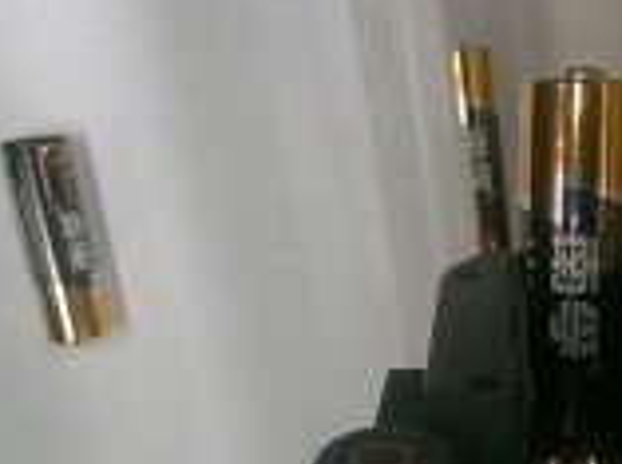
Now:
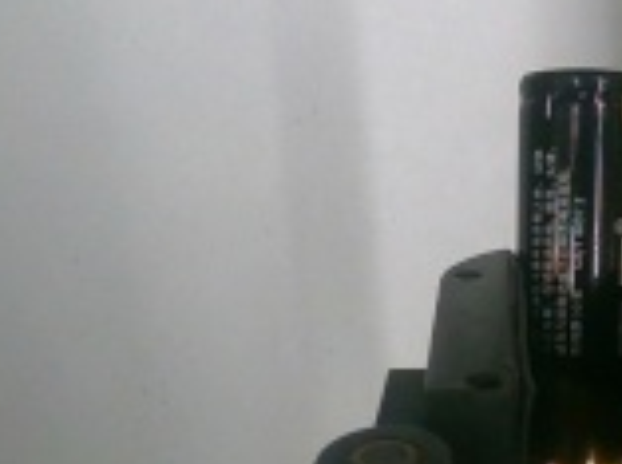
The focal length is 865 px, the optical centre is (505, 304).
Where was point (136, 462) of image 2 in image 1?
out of view
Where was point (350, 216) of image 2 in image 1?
out of view
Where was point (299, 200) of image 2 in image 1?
out of view
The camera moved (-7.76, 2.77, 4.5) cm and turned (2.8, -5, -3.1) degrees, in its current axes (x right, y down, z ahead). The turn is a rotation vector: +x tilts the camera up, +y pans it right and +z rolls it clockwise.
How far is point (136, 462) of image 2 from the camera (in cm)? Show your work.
Same point in image 1: out of view, so can't triangulate
Estimated depth ≈ 18.5 cm
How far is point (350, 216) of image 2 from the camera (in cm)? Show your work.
Same point in image 1: out of view, so can't triangulate
Estimated depth ≈ 18.0 cm
